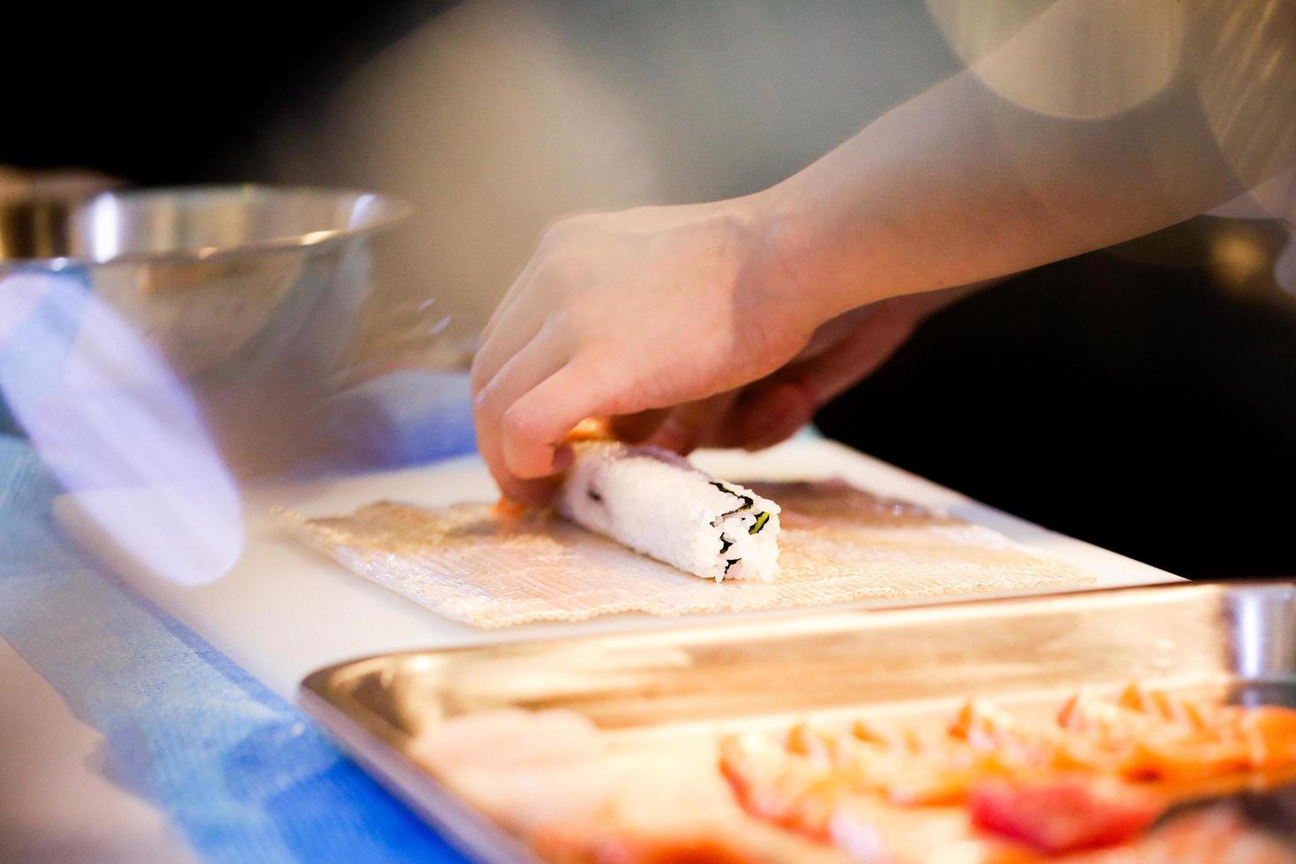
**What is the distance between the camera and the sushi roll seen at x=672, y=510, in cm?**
about 91.0 centimetres

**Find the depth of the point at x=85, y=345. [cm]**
about 103.0 centimetres

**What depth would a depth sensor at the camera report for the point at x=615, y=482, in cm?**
about 95.6 centimetres

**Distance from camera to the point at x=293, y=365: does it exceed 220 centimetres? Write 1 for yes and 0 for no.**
0

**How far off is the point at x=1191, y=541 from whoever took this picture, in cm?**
about 128.6 centimetres

